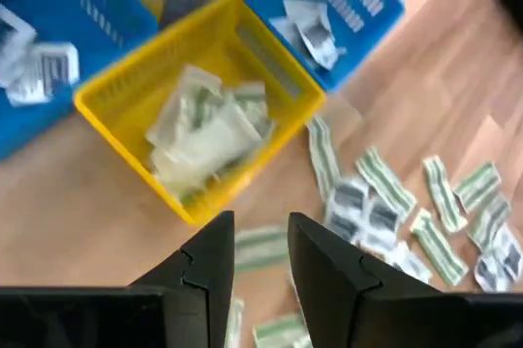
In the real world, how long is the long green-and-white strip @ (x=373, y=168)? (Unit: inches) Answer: Around 3.3 inches.
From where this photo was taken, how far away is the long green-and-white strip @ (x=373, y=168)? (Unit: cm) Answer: Around 32.8 centimeters.
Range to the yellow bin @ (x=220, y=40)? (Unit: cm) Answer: Around 27.5 centimeters.
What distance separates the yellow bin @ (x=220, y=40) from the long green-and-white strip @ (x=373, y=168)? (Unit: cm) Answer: Around 20.1 centimeters.
